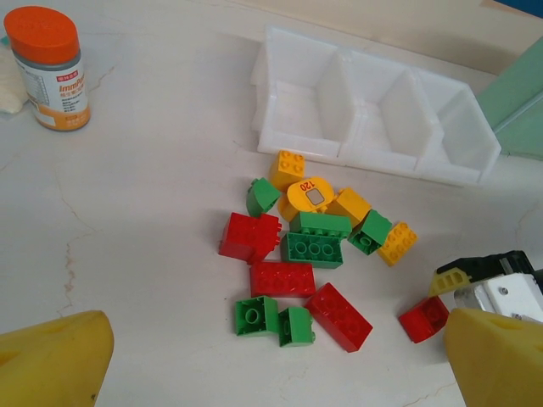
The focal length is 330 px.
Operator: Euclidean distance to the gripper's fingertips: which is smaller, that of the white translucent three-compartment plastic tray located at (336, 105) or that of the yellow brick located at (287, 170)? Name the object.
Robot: the yellow brick
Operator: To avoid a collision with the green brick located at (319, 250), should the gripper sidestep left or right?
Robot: left
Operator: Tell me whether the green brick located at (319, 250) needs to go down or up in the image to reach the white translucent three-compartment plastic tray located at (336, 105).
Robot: up
